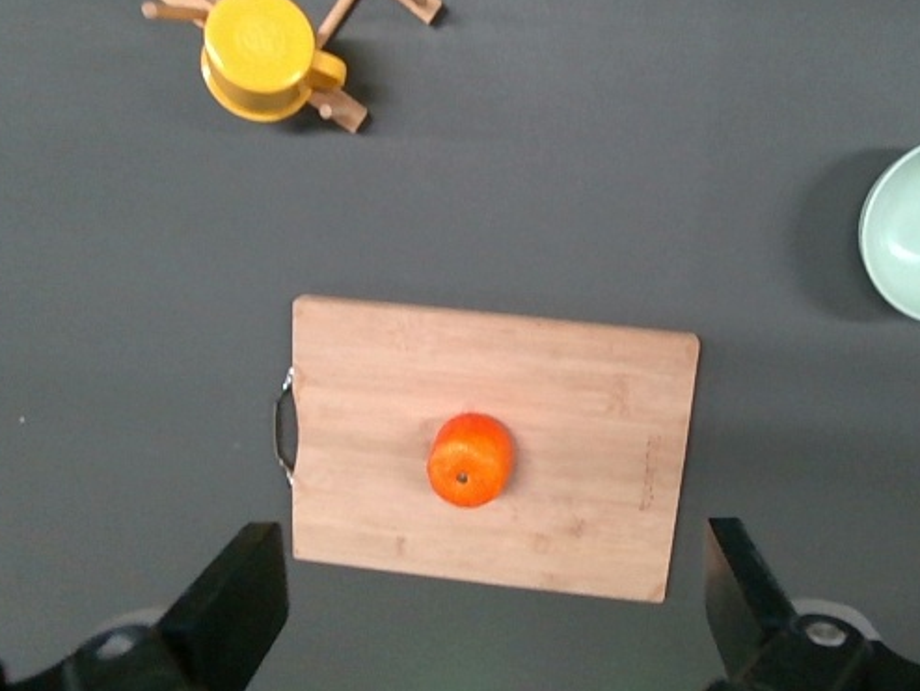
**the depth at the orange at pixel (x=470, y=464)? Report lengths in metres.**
Somewhere near 0.545 m.

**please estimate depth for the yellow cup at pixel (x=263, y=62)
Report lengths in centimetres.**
I'd say 45.8 cm.

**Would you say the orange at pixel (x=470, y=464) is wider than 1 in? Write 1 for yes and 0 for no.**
1

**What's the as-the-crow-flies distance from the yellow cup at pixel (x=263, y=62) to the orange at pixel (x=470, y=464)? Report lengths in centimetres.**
Somewhere around 31.5 cm.

